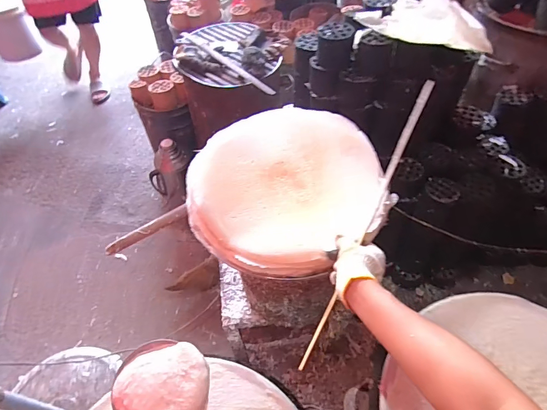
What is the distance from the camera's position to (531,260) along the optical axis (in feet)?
4.928

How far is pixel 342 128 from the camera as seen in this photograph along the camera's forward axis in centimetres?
78.8

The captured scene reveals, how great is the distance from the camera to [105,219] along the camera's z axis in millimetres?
1845

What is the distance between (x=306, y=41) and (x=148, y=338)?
1191 mm

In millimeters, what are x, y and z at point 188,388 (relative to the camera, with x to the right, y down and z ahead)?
(-89, 192, 390)

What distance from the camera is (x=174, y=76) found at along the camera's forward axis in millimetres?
1619

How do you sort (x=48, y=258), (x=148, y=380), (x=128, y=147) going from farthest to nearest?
1. (x=128, y=147)
2. (x=48, y=258)
3. (x=148, y=380)

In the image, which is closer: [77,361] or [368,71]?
[368,71]

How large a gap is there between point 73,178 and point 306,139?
68.87 inches

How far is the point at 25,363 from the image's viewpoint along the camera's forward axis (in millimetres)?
1429

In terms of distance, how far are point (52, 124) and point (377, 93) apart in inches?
88.54

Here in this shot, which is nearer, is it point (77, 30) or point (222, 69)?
point (222, 69)

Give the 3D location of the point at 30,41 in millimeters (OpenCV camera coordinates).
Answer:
(-1535, -1032, 2355)

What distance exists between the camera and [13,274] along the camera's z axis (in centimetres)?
169.0

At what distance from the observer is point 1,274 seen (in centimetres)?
169.4

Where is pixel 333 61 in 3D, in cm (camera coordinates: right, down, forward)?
(17.1, -40.7, 105.4)

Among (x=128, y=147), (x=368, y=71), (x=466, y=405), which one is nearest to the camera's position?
(x=466, y=405)

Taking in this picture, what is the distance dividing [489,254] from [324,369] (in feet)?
2.627

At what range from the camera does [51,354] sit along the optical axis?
1431 mm

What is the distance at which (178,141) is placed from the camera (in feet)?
5.689

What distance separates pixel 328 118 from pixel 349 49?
34.1 centimetres

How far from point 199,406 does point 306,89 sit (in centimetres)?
101.5
